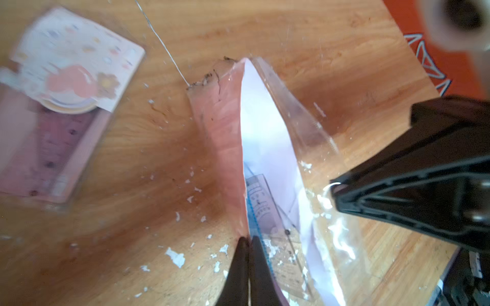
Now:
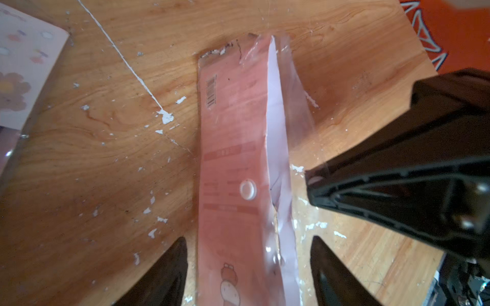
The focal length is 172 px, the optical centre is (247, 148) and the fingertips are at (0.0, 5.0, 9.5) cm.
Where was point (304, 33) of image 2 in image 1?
[315, 56]
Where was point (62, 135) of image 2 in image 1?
[134, 119]
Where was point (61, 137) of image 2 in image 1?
[134, 120]
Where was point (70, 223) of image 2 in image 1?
[135, 182]
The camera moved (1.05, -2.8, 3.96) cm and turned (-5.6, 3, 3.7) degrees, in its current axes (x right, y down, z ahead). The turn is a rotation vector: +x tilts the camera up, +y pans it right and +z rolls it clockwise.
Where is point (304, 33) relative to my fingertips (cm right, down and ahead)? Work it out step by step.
Match in image 1: (315, 56)
Lens distortion: small
With the camera's turn undone = (315, 56) rotated by (5.6, -3, -3.7) degrees = (302, 31)
Parallax in x = 302 - 304 = -2 px, too small to triangulate
Depth ~ 24.6 cm
Right of the camera ~ 8.2 cm
Down from the camera ~ -15.5 cm
Offset = (right, down, depth) - fingertips = (8.2, -15.5, 24.6) - (0.0, 5.0, 9.5) = (8.2, -20.5, 15.1) cm
Is that point where the fingertips would close? no
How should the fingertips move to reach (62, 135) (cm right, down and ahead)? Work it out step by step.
Match in image 1: (134, 119)
Lens distortion: small
With the camera's turn undone = (134, 119) rotated by (5.6, -3, -3.7) degrees = (116, 108)
Parallax in x = 116 - 62 = 54 px
Pixels from centre = 116 - 247 = -131 px
Depth = (focal length * move right - pixels from centre * move ahead) / parallax = (172 * 1.05 - (-131) * 3.96) / 54 = (180.6 - (-518.76)) / 54 = 699.36 / 54 = 13.0 cm
Right of the camera = (x - centre x) * depth / focal length = (62 - 247) * 13.0 / 172 = -14.0 cm
Down from the camera = (y - centre y) * depth / focal length = (135 - 148) * 13.0 / 172 = -1.0 cm
Offset = (right, down, depth) - fingertips = (-14.0, -1.0, 13.0) - (0.0, 5.0, 9.5) = (-14.0, -6.0, 3.5) cm
Is that point where the fingertips would close? no
